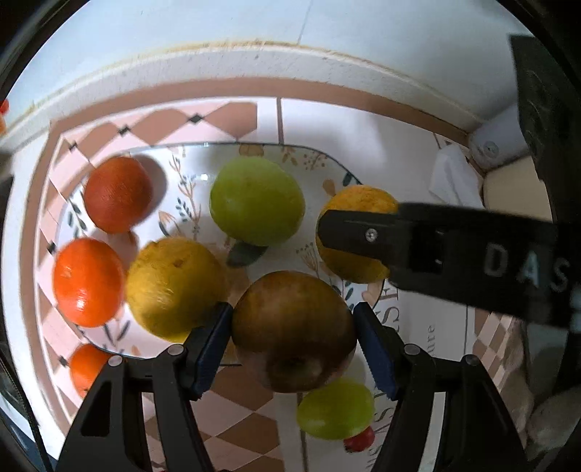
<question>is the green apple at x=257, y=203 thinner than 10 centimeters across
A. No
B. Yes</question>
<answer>B</answer>
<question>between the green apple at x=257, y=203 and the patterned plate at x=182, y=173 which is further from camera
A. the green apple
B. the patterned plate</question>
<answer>B</answer>
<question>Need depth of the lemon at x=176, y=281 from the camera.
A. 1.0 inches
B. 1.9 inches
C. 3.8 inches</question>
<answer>C</answer>
